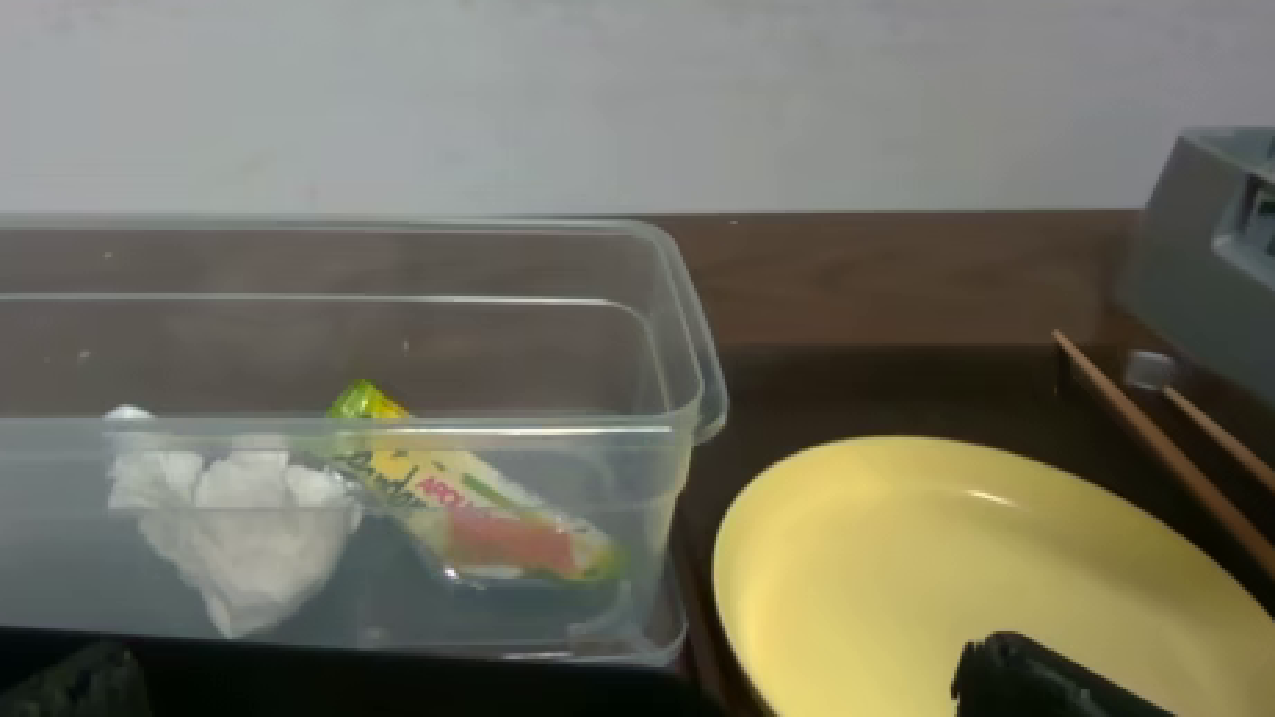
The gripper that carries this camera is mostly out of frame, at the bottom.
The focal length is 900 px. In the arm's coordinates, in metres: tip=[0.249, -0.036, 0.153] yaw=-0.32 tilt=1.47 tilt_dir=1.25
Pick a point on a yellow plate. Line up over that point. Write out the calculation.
Yellow plate: pixel (908, 546)
Going straight down, the gripper lands: below the image
Gap right in the image ≈ 0.147 m
Gap up in the image ≈ 0.195 m
Image right, in the arm's axes = (cos(yaw), sin(yaw)) = (cos(-0.32), sin(-0.32)) = (0.949, -0.315)
Image up, in the arm's axes = (-sin(yaw), cos(yaw)) = (0.315, 0.949)
Move = gap right × image right + gap up × image up = 0.147 × (0.949, -0.315) + 0.195 × (0.315, 0.949) = (0.201, 0.139) m
Goal = tip + move = (0.249, -0.036) + (0.201, 0.139) = (0.450, 0.103) m
Length of the move = √(0.201² + 0.139²) = 0.244 m
Already lined up (within 0.02 m)? 0.244 ≥ 0.02, so no
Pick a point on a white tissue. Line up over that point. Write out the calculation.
White tissue: pixel (250, 519)
Going straight down, the gripper lands: below the image
Gap right in the image ≈ -0.080 m
Gap up in the image ≈ 0.133 m
Image right, in the arm's axes = (cos(yaw), sin(yaw)) = (cos(-0.32), sin(-0.32)) = (0.949, -0.315)
Image up, in the arm's axes = (-sin(yaw), cos(yaw)) = (0.315, 0.949)
Move = gap right × image right + gap up × image up = -0.080 × (0.949, -0.315) + 0.133 × (0.315, 0.949) = (-0.034, 0.151) m
Goal = tip + move = (0.249, -0.036) + (-0.034, 0.151) = (0.215, 0.115) m
Length of the move = √((-0.034)² + 0.151²) = 0.155 m
Already lined up (within 0.02 m)? 0.155 ≥ 0.02, so no
